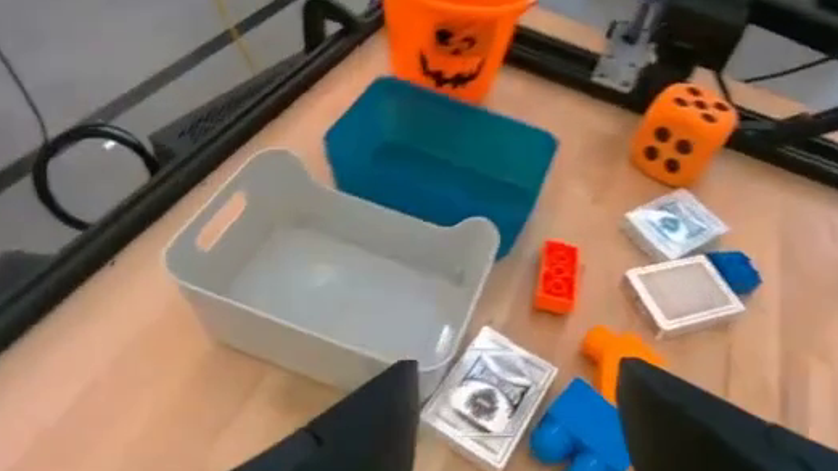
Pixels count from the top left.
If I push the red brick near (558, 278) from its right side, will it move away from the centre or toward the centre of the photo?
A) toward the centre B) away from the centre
A
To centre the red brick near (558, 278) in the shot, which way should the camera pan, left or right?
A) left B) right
B
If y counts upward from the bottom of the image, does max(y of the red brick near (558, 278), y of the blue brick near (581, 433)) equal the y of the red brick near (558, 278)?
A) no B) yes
B
